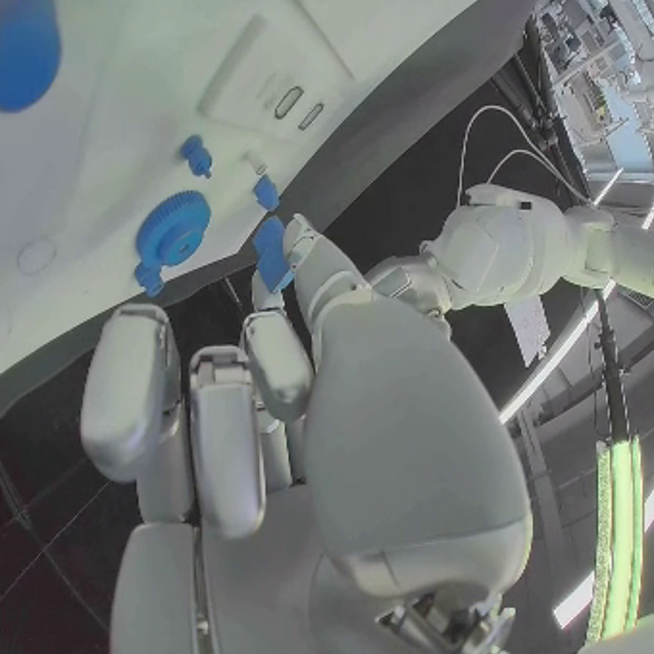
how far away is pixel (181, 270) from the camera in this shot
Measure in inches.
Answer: 10.0
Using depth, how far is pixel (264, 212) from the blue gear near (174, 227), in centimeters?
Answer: 16.2
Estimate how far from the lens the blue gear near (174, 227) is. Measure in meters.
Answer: 0.157
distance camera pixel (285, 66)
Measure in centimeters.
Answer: 11.8
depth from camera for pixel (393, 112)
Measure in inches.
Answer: 12.0
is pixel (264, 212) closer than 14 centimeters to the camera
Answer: No.
